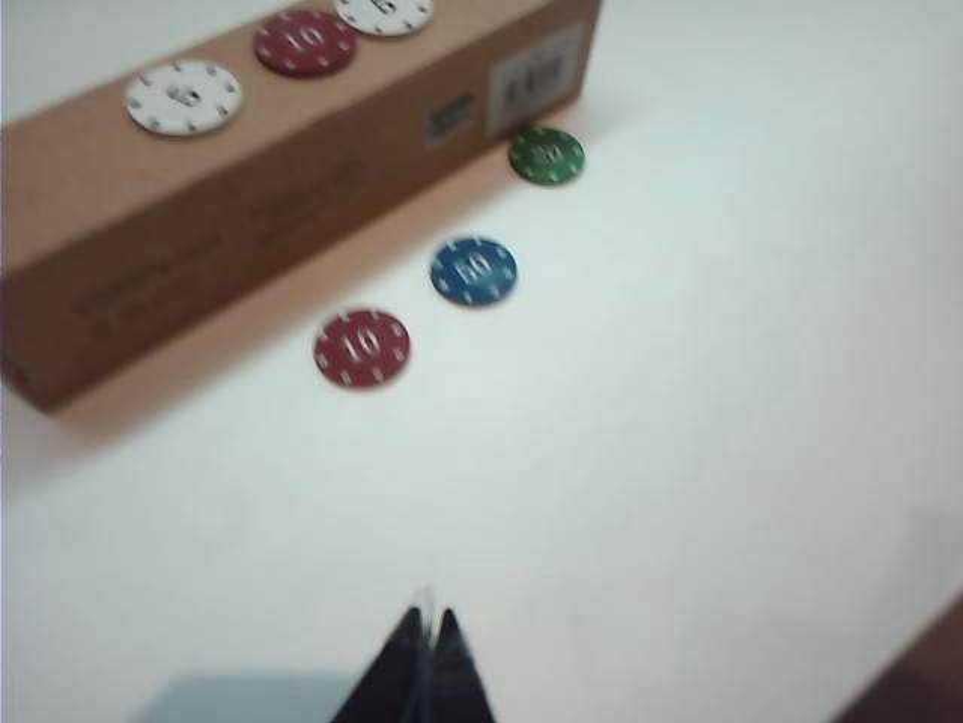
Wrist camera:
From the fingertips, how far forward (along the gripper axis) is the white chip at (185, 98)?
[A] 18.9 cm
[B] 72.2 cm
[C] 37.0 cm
A
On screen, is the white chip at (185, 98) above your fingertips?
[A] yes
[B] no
A
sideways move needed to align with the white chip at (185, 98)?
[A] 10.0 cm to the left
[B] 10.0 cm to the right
A
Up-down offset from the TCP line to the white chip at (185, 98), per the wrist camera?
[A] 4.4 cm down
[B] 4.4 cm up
B
